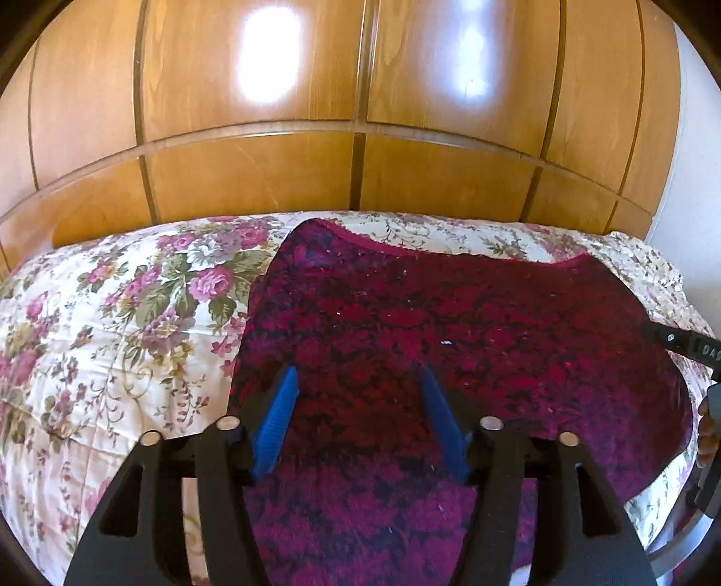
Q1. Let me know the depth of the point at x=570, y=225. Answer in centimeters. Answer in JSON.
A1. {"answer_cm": 53.4}

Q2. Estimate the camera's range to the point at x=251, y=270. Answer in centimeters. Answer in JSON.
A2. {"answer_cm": 27.6}

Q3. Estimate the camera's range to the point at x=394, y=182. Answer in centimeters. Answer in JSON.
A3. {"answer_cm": 44.3}

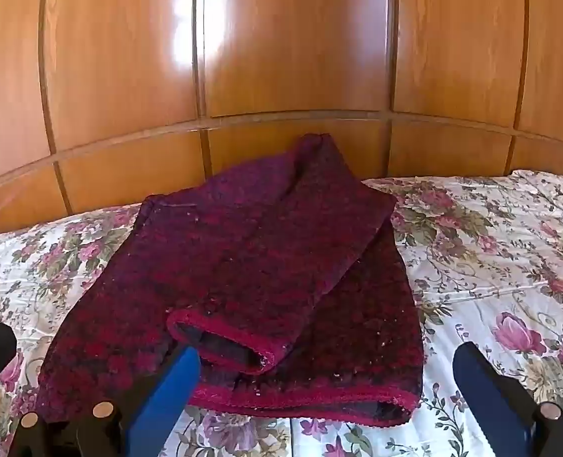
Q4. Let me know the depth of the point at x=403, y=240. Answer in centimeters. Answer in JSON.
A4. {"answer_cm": 41.0}

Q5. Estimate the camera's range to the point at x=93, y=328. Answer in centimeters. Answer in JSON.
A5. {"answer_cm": 24.8}

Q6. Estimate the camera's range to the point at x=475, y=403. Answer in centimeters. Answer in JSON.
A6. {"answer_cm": 7.3}

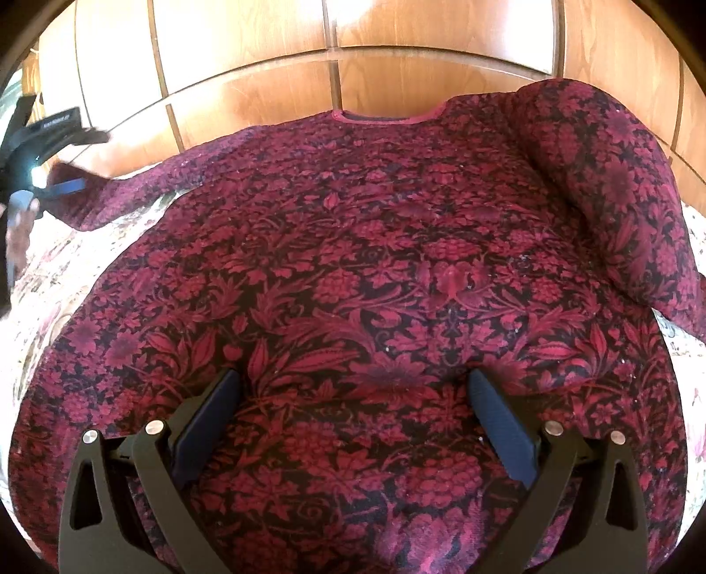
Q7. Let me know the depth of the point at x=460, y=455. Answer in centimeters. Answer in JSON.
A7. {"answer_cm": 7.7}

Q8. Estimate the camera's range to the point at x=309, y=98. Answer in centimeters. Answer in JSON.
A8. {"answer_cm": 36.6}

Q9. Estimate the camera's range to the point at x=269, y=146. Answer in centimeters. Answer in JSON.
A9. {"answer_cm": 25.3}

